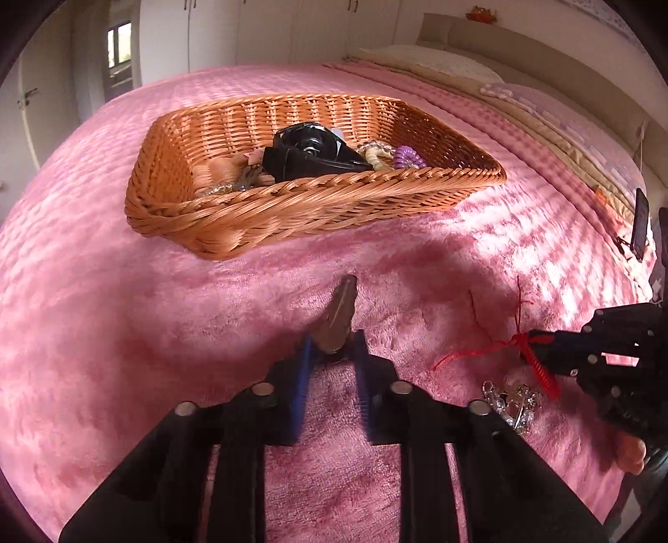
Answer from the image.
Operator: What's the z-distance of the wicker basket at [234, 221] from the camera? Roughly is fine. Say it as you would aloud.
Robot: Ninety-eight millimetres
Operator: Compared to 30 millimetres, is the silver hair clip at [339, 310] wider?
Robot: No
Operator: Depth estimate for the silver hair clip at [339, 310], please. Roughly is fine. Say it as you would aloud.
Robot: One hundred thirty-four millimetres
